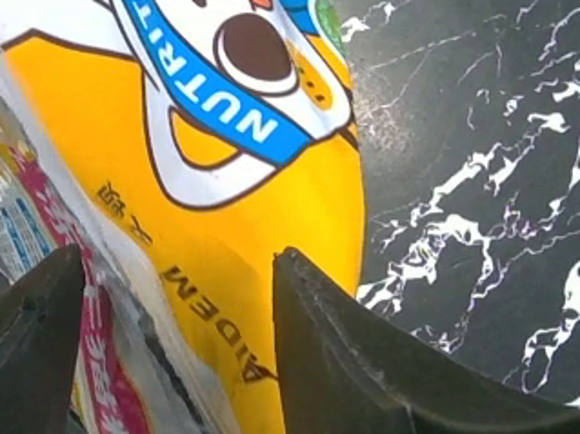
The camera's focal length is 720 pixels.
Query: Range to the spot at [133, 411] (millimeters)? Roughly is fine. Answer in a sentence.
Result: The distance between the camera and the spot at [133, 411] comes out to 159 millimeters.
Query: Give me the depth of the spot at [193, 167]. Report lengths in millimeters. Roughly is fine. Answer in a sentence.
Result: The spot at [193, 167] has a depth from the camera of 163 millimeters.
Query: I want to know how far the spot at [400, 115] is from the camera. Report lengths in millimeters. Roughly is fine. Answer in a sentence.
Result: The z-distance from the camera to the spot at [400, 115] is 408 millimeters.
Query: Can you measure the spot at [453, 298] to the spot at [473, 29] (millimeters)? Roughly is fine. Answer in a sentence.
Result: The distance of the spot at [453, 298] from the spot at [473, 29] is about 154 millimeters.
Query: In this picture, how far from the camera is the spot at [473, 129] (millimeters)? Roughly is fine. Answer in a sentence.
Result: The distance from the camera to the spot at [473, 129] is 416 millimeters.
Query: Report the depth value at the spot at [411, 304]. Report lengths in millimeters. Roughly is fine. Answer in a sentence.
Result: The spot at [411, 304] appears at a camera distance of 435 millimeters.
